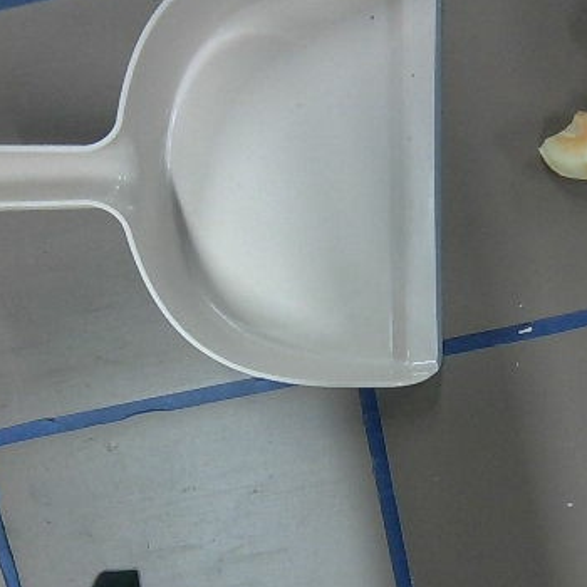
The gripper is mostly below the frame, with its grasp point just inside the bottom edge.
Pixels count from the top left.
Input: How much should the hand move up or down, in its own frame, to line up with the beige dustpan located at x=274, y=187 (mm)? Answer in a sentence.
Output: The TCP, moving up or down in gripper coordinates to center on the beige dustpan located at x=274, y=187, needs to go 89 millimeters up.
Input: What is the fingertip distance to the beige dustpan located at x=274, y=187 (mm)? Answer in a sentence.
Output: Measured at the fingertips, my distance to the beige dustpan located at x=274, y=187 is 324 millimeters.
